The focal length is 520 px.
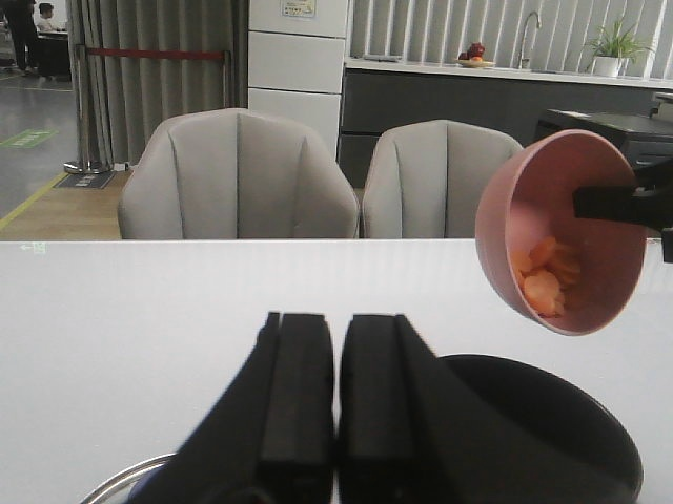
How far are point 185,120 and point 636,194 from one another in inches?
36.95

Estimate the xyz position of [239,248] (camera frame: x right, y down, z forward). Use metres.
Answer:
(-0.160, 0.028, 0.849)

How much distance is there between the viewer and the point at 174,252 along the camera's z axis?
2.664 ft

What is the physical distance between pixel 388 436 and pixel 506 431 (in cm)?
1.9

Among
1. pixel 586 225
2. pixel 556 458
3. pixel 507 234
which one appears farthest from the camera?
pixel 586 225

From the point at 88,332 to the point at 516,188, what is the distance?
49.1 centimetres

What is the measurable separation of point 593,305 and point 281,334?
31.8 cm

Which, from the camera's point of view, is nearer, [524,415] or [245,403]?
[245,403]

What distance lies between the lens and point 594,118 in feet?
7.186

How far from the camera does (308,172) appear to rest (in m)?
1.130

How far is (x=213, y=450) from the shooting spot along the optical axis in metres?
0.071

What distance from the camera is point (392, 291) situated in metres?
0.752

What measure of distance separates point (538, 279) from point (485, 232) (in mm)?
68

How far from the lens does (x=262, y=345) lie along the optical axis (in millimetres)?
100

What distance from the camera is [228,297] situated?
0.694 metres

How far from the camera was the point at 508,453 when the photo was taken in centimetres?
6.8

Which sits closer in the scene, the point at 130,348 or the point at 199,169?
the point at 130,348

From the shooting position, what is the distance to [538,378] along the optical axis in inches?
17.02

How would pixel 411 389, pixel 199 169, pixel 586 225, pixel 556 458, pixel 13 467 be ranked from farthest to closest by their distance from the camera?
pixel 199 169 > pixel 13 467 > pixel 586 225 > pixel 411 389 > pixel 556 458

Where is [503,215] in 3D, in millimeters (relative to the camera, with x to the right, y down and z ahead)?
(98, -9, 306)

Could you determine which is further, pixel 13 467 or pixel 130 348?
pixel 130 348

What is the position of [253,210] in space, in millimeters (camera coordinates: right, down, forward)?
(-185, -46, 1156)

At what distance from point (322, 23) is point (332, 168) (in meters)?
2.141
